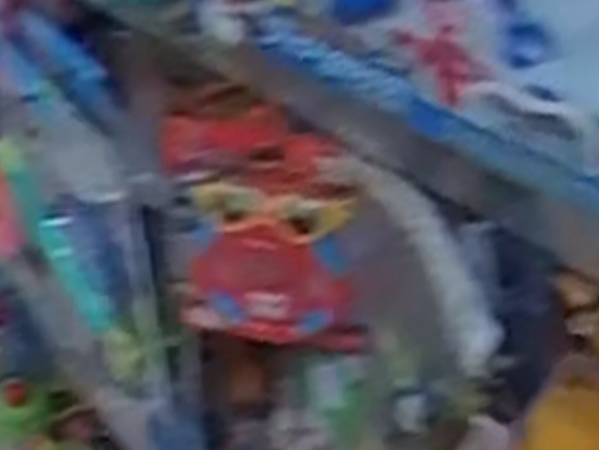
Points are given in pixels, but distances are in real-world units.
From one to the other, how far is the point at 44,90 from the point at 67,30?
0.347 ft

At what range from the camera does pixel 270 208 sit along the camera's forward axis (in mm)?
1197

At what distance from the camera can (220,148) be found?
1.18m

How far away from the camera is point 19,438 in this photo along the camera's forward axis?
1.78 m

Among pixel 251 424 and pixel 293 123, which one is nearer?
pixel 293 123

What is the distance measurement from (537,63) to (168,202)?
0.42m

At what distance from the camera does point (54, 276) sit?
141.1 cm

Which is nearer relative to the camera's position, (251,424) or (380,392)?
(380,392)

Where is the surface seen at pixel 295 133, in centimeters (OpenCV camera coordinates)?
(-0.3, -7.0, 116.9)

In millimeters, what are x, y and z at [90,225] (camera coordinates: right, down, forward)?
(-181, 0, 1310)

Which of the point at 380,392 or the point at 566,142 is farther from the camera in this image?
the point at 380,392

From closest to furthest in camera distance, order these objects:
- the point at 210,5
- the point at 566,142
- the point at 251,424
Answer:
the point at 566,142, the point at 210,5, the point at 251,424

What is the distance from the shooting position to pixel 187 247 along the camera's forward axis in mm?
1250

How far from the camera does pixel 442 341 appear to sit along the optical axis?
3.628 ft

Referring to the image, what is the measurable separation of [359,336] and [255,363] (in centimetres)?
44.8

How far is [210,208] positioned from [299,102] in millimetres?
117

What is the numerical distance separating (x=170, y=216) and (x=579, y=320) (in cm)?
35.7

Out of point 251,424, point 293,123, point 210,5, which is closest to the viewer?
point 210,5

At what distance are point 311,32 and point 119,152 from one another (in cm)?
31.6

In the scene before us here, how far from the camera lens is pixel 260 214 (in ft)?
3.93

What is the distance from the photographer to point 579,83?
0.88 m

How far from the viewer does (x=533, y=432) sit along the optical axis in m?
1.04

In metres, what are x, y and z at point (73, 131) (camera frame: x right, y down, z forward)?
(-0.187, -0.077, 1.252)
